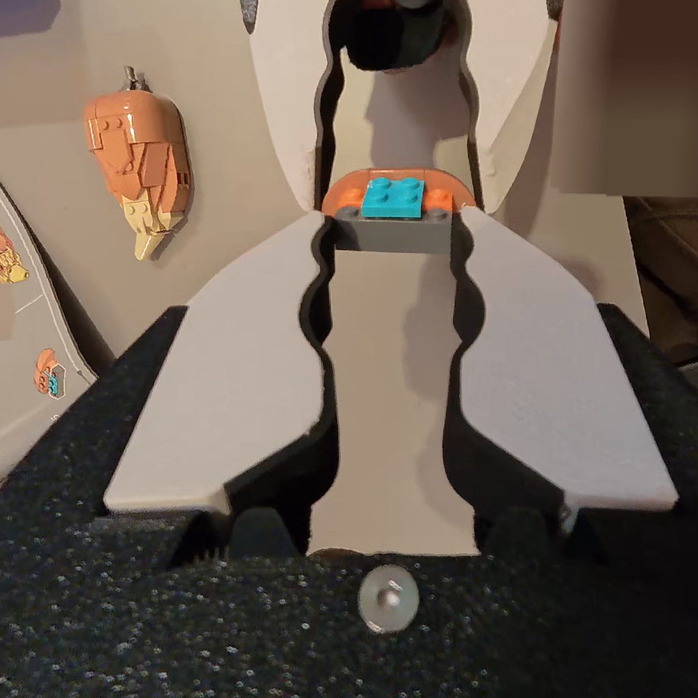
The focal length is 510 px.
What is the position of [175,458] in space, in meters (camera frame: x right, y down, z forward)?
(-0.023, 0.013, 0.073)

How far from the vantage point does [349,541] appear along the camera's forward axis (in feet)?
1.214

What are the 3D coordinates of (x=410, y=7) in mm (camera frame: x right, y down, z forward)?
(23, -128, 167)

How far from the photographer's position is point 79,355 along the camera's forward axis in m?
0.333

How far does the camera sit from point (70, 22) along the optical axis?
0.294m

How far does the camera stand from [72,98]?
1.015 feet

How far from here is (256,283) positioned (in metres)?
0.101

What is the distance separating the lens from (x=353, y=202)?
0.446 ft

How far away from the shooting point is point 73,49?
299 millimetres

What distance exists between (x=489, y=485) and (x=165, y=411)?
0.047m

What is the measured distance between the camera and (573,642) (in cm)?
5.1

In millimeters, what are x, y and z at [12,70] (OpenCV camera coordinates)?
(-211, -178, 310)

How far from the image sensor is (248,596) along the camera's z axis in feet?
0.186

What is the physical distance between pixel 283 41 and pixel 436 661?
14.5 cm
